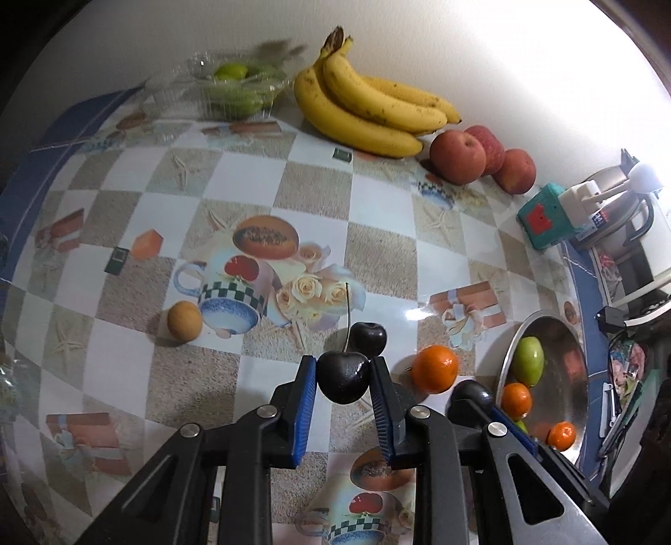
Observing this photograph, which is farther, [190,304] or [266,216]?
[266,216]

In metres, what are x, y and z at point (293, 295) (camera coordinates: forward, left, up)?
(0.188, 0.034, 0.000)

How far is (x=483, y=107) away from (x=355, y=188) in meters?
0.295

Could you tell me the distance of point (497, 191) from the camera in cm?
32.9

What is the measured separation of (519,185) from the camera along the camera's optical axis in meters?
0.311

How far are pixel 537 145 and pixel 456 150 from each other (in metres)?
0.259

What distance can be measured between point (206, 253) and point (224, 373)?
92mm

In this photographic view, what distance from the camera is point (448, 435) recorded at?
6.7cm

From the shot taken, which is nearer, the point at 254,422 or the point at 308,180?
the point at 254,422

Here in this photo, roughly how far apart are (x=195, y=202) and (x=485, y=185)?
0.385 m

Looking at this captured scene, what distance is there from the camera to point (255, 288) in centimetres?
18.2

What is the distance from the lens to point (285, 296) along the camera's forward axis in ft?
0.610

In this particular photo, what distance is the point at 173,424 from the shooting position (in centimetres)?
13.4

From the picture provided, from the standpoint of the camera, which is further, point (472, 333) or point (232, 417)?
point (472, 333)

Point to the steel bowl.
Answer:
(581, 403)

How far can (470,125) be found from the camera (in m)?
0.314

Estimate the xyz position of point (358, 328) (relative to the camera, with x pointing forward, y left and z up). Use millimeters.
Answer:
(173, -13, -23)

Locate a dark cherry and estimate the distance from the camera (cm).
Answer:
(343, 382), 11.4 cm

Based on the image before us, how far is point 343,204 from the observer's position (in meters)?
0.225
